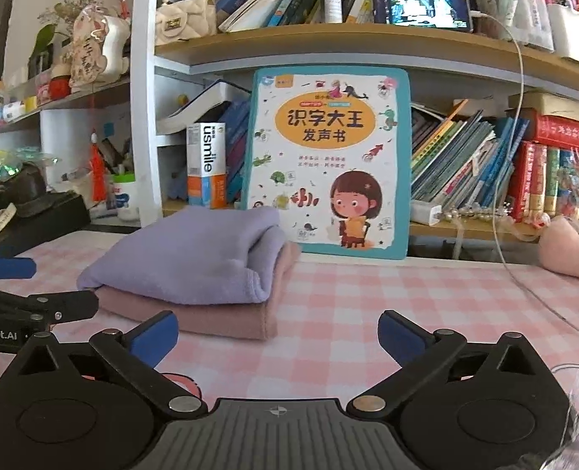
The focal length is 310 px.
camera to the surface at (19, 154) distance pls
Answer in cm. A rough figure will do.
49 centimeters

Check whether the distance from the camera to the surface at (170, 99) exceeds 100 centimeters. (Y/N)
N

Which one is closer to the lens, the surface at (193, 113) or the surface at (190, 343), in this image?
The surface at (190, 343)

Depth reading at the surface at (154, 225), in cm? A rough figure will do.
35 centimeters

Can you tell me whether the surface at (127, 71) or the surface at (112, 468) is closer to the camera?
The surface at (112, 468)

How far off is the surface at (190, 343) from the surface at (193, 113), in cm? A rough figure will do.
39 centimeters

